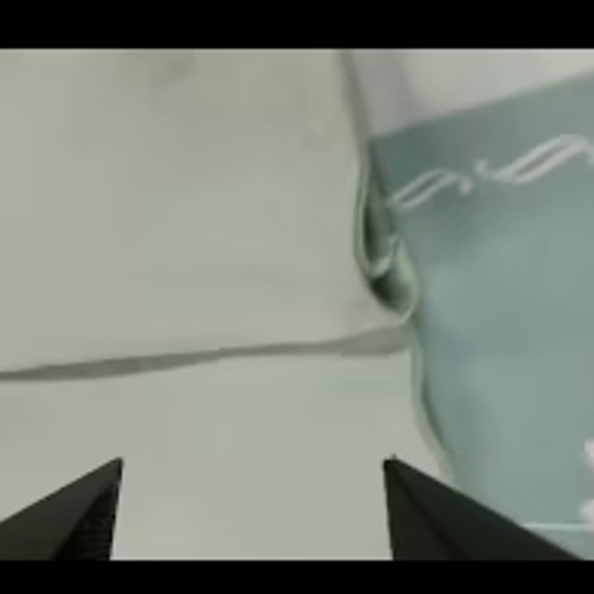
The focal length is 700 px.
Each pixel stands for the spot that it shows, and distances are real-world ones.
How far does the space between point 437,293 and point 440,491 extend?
0.08 metres

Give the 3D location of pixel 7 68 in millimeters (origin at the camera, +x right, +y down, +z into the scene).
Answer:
(-122, -96, 293)

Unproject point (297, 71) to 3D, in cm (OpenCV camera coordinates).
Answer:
(0.0, -7.3, 23.3)

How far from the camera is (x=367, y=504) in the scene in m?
0.28

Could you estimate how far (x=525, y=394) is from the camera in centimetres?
23.1

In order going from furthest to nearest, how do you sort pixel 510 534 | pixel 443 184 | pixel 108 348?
pixel 108 348, pixel 443 184, pixel 510 534

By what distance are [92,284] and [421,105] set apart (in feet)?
0.56

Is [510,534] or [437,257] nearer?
[510,534]

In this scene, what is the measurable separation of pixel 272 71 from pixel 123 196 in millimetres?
89

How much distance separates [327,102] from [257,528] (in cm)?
18.9

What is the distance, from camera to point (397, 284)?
242mm

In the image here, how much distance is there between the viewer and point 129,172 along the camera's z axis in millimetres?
283

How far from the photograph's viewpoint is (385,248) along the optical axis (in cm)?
23.9

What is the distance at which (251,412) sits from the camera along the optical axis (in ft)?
0.97

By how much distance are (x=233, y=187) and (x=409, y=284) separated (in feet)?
0.25

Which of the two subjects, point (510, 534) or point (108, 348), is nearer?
point (510, 534)

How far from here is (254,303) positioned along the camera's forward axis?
275mm

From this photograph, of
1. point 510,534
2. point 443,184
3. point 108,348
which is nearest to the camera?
point 510,534

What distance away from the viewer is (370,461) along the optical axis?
0.27 meters

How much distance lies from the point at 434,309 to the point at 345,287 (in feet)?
0.11

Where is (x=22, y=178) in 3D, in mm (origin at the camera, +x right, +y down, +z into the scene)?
(-124, -54, 314)

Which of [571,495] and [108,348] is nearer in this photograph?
[571,495]

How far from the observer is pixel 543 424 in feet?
0.76
